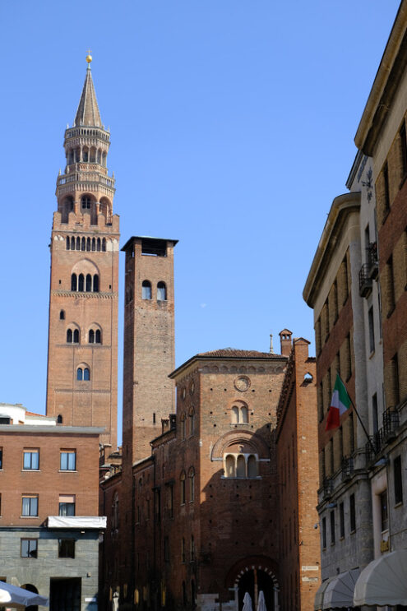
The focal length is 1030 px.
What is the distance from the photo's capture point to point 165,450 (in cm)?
7388

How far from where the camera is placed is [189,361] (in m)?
68.4

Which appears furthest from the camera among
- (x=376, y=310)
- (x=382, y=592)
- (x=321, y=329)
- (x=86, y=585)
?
(x=86, y=585)

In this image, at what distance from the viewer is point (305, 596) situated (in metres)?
53.2

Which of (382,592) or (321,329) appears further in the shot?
(321,329)

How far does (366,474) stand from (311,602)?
2377 centimetres

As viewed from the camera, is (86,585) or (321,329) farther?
(86,585)

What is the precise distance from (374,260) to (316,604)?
1266 cm

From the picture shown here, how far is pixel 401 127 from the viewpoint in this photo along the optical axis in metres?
26.6

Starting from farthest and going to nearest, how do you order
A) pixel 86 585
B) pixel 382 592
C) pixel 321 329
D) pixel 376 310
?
pixel 86 585, pixel 321 329, pixel 376 310, pixel 382 592

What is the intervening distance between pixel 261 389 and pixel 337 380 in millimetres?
35909

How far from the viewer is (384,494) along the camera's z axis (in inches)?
1177

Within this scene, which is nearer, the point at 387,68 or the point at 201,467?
the point at 387,68

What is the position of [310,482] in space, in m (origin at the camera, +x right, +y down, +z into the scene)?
(5.62, 9.29, 54.09)

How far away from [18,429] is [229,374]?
1415 cm

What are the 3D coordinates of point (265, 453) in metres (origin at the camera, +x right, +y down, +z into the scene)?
(3.99, 9.46, 65.75)

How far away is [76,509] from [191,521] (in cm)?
843

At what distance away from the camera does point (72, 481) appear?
2437 inches

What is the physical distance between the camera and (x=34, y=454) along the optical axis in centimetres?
6216

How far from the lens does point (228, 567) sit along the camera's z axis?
63.4m

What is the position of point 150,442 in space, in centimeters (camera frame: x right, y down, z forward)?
(-399, 1041, 7800)

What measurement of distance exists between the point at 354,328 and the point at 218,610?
111 feet

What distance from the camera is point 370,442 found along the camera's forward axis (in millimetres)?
30734
